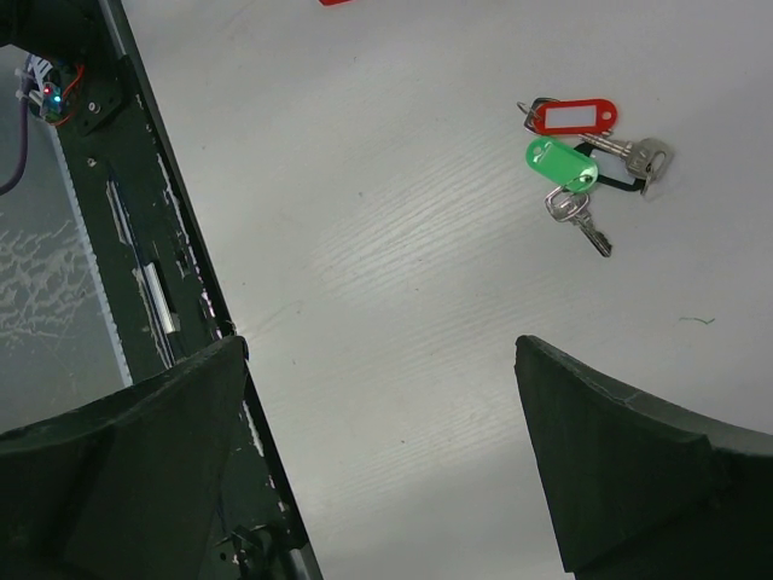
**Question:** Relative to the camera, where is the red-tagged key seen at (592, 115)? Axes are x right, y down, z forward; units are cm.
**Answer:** (12.8, -10.9, 29.0)

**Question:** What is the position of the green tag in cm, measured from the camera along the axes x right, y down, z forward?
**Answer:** (10.6, -8.3, 29.6)

